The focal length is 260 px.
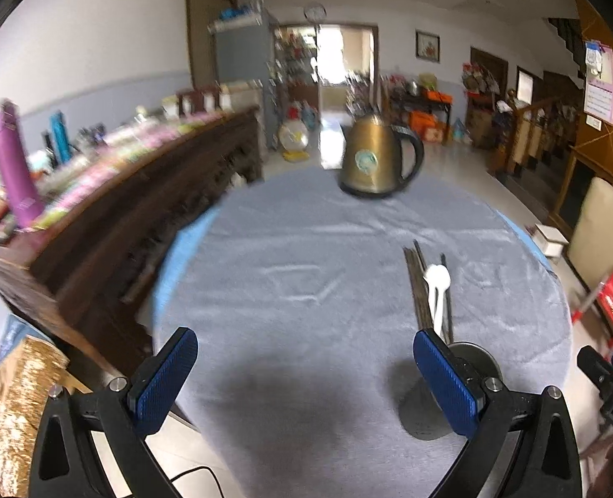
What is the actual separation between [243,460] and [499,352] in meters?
0.427

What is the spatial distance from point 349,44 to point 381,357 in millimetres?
5115

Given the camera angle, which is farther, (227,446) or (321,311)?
(321,311)

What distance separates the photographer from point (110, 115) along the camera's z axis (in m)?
1.089

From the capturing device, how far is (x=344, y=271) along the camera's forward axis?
0.499 m

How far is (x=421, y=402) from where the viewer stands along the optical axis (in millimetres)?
224

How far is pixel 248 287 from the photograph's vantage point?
0.470m

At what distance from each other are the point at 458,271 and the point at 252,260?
444 millimetres

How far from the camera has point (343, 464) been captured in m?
0.224

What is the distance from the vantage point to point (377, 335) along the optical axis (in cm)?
37.8

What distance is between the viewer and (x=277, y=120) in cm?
315.3

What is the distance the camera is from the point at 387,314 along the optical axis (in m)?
0.411

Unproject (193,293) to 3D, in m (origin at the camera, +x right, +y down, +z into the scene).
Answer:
(-0.220, 0.086, 0.457)

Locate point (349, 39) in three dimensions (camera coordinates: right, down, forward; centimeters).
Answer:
(80.2, -384.8, 346.5)

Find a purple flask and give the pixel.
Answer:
(14, 162)

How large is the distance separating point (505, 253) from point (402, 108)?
4.124 metres

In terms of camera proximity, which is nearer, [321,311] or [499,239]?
[321,311]

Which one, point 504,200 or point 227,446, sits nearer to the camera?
point 227,446
